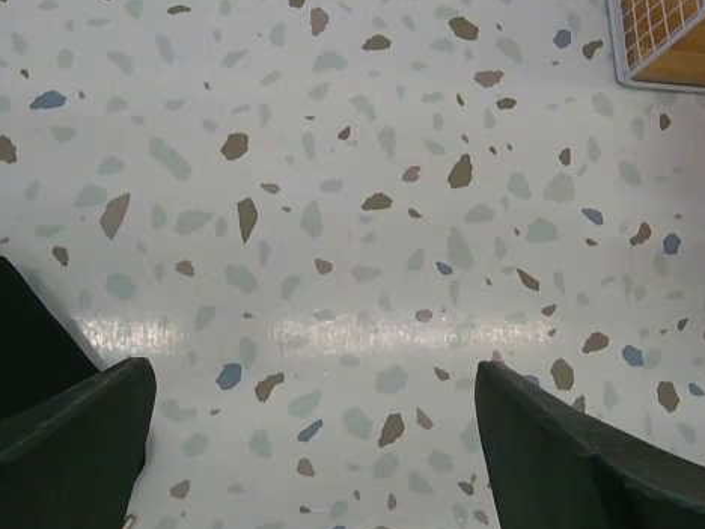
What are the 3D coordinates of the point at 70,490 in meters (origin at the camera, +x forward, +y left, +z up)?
(0.099, 0.049, -0.039)

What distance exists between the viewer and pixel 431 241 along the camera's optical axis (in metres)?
0.358

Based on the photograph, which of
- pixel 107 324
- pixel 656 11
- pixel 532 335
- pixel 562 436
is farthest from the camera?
pixel 656 11

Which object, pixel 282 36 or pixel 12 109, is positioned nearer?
pixel 12 109

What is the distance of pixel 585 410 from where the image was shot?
351mm

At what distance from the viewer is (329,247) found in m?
0.346

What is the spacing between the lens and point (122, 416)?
12.4cm

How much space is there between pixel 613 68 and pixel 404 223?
192 mm

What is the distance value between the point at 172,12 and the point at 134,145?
0.295 ft

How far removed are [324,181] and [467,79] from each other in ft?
0.396

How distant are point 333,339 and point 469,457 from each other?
0.337ft

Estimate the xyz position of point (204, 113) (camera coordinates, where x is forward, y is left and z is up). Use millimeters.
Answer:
(351, 89, 90)

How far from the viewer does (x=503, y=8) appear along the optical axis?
40.3 centimetres

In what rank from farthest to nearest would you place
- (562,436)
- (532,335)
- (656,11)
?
(656,11) > (532,335) > (562,436)

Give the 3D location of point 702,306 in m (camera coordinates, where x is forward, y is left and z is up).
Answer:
(0.380, -0.227, -0.027)

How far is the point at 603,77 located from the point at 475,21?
0.096 metres

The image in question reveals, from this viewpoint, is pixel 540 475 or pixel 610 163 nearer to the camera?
pixel 540 475

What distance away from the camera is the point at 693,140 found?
1.331ft

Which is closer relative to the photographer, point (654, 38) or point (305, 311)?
point (305, 311)

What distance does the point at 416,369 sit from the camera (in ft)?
1.114

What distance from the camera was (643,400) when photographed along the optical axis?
1.178 ft

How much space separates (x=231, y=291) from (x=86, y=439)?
0.745ft

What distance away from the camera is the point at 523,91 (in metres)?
0.391
